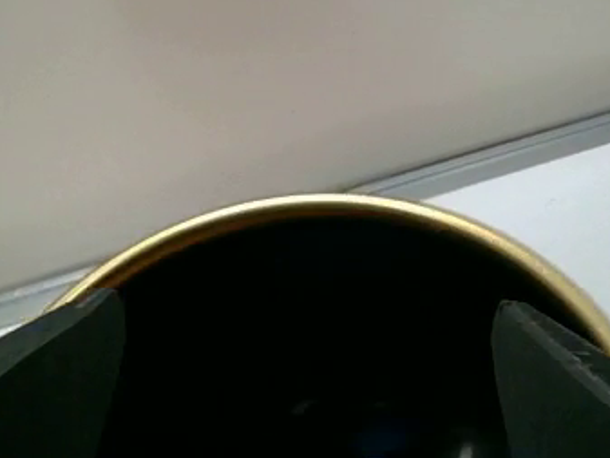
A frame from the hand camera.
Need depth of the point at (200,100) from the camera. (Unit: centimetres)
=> About 57.5 cm.
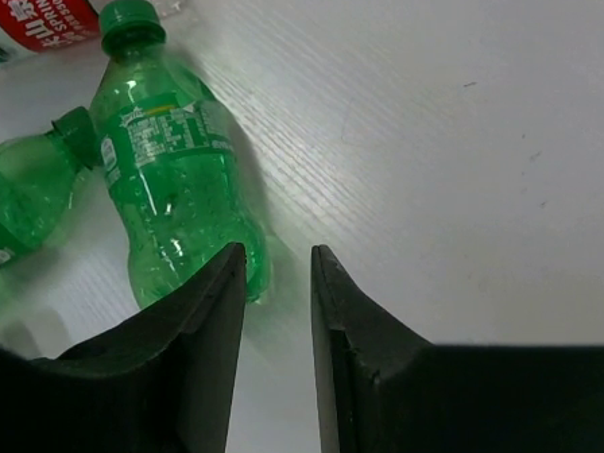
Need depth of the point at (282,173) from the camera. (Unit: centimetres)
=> About 26.8 cm.
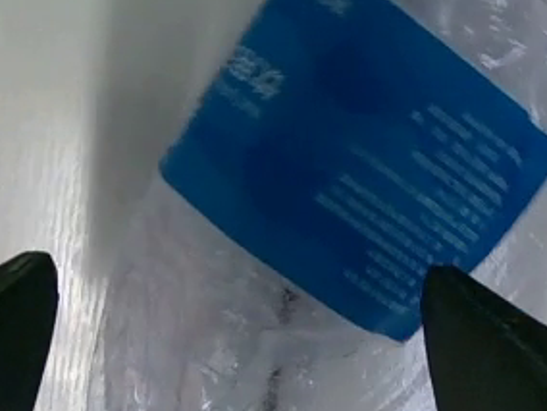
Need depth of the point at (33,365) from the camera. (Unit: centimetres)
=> About 14.0 cm.
